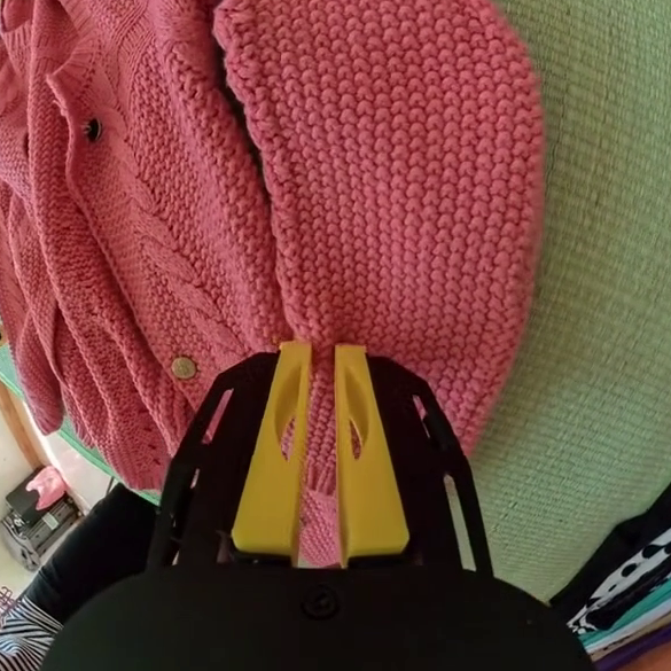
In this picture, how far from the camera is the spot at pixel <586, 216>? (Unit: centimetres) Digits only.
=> 13.7
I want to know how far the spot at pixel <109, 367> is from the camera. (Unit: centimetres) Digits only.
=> 25.8
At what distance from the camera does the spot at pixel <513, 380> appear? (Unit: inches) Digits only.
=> 7.2
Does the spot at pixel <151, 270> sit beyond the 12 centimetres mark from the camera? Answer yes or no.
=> Yes.
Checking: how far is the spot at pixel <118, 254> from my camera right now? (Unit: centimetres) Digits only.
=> 23.1
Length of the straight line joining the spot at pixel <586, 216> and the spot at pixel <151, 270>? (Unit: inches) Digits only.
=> 11.3
